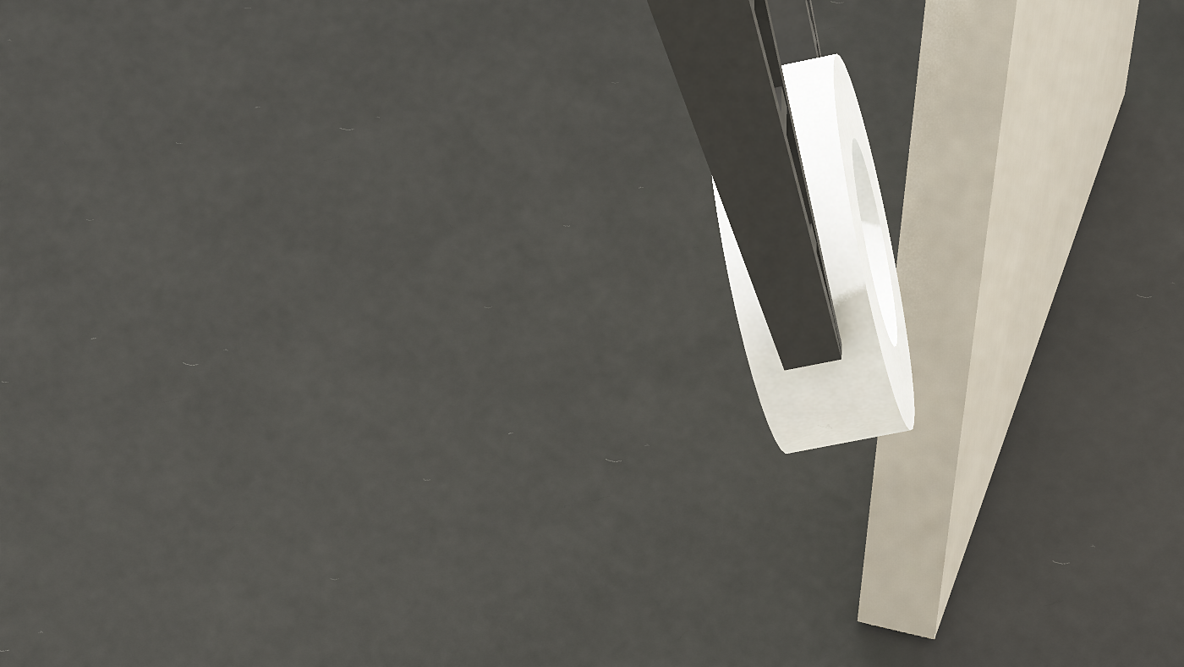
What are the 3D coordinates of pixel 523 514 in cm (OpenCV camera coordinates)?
(-4.1, 10.7, 206.0)

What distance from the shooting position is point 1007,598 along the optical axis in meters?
2.016

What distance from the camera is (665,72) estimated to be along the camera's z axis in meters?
2.440

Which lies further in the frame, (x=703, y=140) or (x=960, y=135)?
(x=960, y=135)

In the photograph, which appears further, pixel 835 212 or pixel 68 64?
pixel 68 64

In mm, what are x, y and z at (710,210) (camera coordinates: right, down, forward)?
(79, -82, 2311)

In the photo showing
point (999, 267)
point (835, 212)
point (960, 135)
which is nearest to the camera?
point (835, 212)

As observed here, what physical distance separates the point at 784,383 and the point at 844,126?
3.9 centimetres

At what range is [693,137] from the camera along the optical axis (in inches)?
93.61

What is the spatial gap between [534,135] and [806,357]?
188.5 centimetres

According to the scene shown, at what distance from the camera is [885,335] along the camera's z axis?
509 mm

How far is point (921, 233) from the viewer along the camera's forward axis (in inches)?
71.57

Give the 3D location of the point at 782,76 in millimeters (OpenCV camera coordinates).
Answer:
(26, -35, 477)

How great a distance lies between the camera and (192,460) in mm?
2088

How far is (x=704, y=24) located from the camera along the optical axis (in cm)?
45.1

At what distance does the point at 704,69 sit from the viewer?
45.6cm

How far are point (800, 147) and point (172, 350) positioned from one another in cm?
169.8

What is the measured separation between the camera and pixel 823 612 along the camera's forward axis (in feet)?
6.564

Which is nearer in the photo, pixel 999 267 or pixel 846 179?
pixel 846 179

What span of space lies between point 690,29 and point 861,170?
0.292 feet

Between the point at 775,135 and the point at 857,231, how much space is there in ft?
0.129

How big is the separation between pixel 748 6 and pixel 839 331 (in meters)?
0.066

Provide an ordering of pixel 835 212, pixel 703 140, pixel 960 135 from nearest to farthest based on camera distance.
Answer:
pixel 703 140 → pixel 835 212 → pixel 960 135
